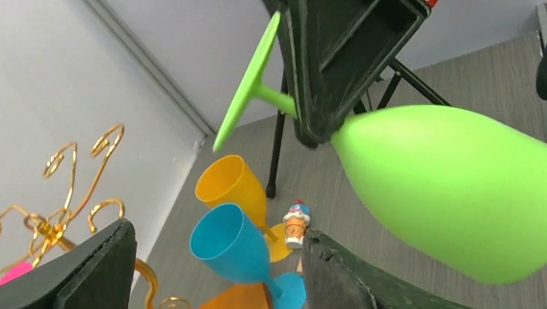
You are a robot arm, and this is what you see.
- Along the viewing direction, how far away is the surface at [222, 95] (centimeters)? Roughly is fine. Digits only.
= 102
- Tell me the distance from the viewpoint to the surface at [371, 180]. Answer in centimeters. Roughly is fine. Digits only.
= 22
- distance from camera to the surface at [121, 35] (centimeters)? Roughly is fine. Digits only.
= 93
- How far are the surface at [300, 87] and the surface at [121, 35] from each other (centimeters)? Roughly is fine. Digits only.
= 84
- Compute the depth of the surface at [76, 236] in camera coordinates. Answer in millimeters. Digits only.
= 757
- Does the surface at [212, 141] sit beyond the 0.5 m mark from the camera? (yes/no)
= Yes
